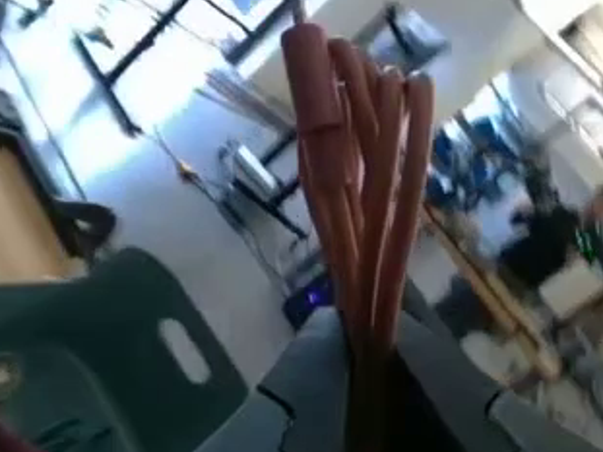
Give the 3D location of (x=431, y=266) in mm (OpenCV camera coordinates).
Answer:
(708, 221, 3413)

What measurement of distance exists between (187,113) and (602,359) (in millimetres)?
2923

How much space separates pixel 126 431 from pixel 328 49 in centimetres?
50.0

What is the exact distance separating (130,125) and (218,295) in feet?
3.442

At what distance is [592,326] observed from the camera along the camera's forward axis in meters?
3.606

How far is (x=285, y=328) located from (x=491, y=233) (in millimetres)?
1282

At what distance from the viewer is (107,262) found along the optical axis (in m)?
0.510

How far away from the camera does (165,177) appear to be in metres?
3.103

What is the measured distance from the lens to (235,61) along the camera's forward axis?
466.2cm

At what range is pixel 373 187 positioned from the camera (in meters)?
0.096

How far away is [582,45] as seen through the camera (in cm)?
441.0

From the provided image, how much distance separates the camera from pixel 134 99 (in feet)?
11.159

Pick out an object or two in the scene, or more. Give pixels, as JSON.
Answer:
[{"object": "red coiled USB cable", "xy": [344, 167]}]

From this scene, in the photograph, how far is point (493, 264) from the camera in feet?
10.847

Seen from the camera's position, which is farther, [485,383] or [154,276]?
[154,276]

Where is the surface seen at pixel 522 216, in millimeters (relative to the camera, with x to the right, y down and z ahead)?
(1184, -52, 3346)

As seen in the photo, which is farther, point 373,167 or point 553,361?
point 553,361

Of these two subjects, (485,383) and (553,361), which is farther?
(553,361)
